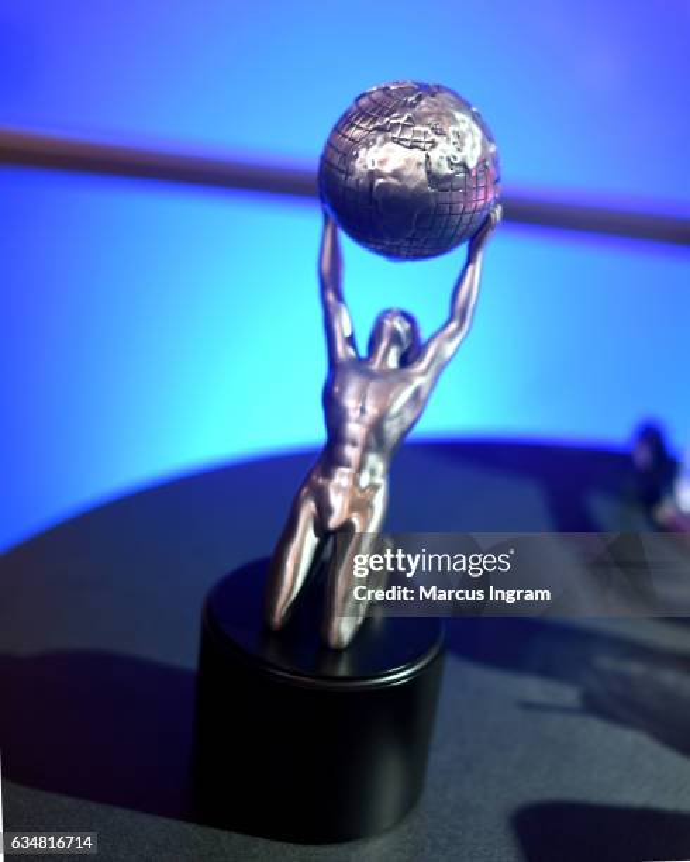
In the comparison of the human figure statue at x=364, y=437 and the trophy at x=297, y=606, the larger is the trophy.
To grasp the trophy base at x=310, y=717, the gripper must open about 4 inches.
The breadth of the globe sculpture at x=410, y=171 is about 3 inches.
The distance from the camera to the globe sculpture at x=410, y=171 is 25 inches.
